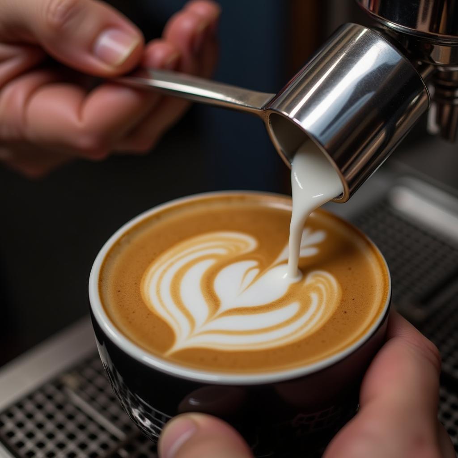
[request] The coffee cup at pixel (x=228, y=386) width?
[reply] Roughly 0.093 metres.
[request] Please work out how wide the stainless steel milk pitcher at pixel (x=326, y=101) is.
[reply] That'd be about 0.058 metres.
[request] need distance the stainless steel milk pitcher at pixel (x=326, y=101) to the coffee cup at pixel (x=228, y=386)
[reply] Just about 0.097 metres.
